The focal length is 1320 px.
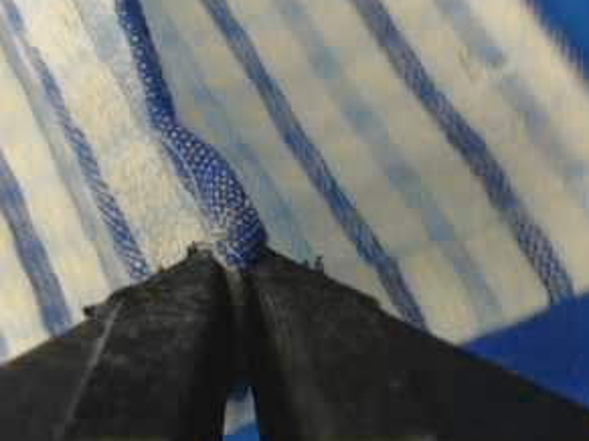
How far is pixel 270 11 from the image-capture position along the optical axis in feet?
0.834

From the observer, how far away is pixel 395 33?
0.251 metres

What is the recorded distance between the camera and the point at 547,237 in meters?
0.239

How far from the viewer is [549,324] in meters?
0.240

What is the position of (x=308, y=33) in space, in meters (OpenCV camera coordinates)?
(0.003, -0.036, 0.253)

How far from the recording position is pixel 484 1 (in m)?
0.249

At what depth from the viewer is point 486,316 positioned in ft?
0.780

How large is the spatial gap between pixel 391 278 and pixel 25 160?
75 millimetres

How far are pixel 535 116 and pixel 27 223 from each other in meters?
0.098

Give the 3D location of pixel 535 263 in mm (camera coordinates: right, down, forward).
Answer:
(43, 8, 239)

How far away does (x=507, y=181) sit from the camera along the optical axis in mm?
242

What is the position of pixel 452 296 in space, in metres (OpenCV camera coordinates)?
(0.028, 0.014, 0.239)

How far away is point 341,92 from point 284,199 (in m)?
0.023

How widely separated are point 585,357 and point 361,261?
4.3cm

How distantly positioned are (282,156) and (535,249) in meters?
0.049

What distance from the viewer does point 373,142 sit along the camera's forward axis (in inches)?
9.72

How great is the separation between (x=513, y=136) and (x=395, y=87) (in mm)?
24

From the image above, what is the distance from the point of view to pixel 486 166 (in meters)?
0.243
